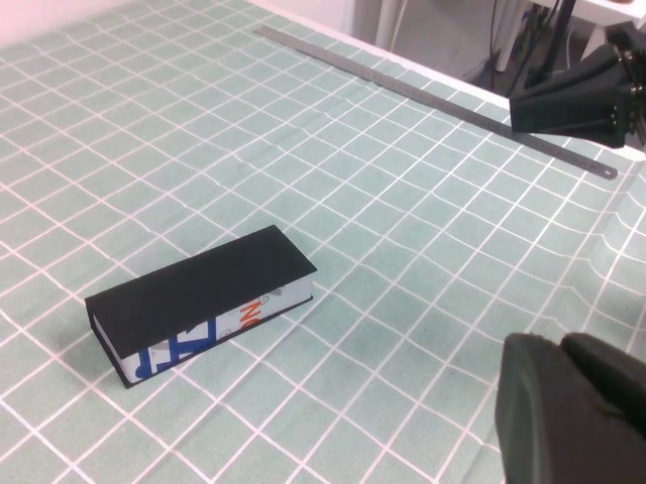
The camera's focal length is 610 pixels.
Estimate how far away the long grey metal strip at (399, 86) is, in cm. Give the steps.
Real span ≈ 52.2 cm
Edge pixels: (258, 28), (616, 176)
Span in the image = √((616 − 258)² + (176 − 28)²) = 387 px
Distance from the camera = focal length × real span ÷ span in the image = 610 × 52.2 ÷ 387 = 82.3 cm
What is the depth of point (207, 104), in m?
0.73
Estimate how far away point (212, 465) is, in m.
0.41
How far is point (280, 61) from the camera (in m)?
0.83
